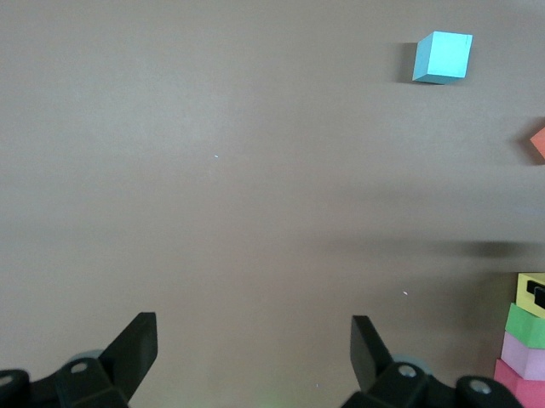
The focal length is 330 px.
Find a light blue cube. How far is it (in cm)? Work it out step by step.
Pixel: (442, 57)
Edges: (415, 55), (468, 61)
Size in the image = sqrt((468 - 415)^2 + (61 - 55)^2) = 53 px
Physical size ≈ 8.2 cm
Depth = focal length * physical size / size in the image = 330 * 8.2 / 53 = 51.1 cm
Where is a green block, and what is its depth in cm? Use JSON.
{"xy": [524, 324], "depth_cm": 59.6}
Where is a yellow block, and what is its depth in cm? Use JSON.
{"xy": [530, 293], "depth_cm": 58.8}
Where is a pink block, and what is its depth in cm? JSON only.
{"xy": [521, 355], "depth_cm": 60.2}
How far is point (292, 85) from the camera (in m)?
0.562
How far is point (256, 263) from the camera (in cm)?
61.9
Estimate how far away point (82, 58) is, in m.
0.554
